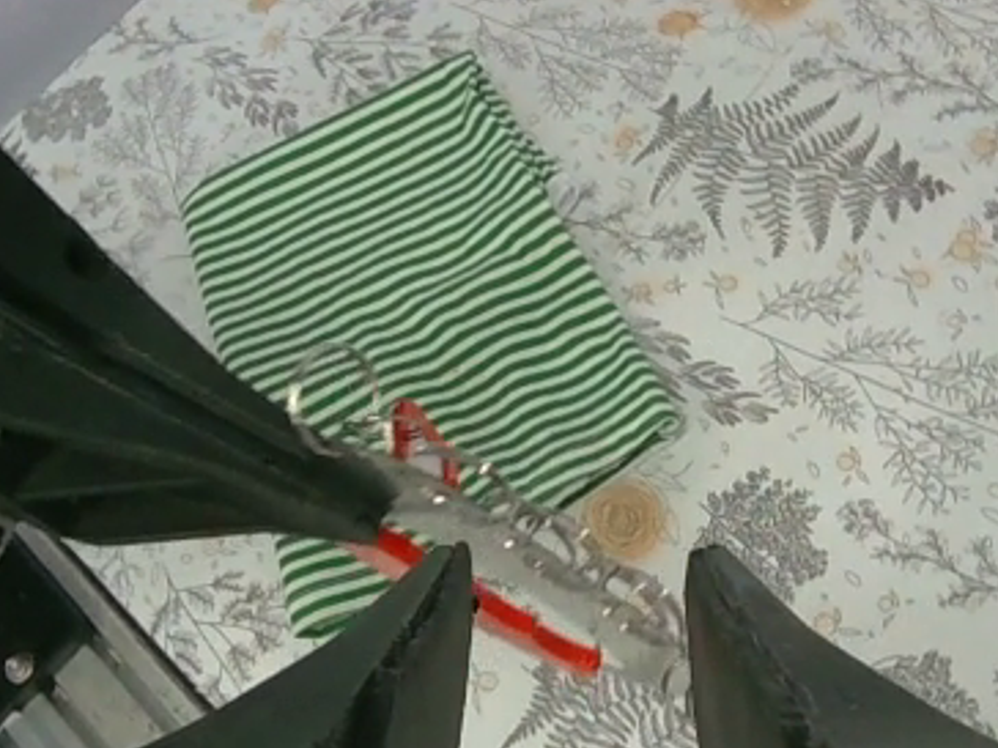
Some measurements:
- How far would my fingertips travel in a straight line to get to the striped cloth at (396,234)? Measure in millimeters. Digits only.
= 438
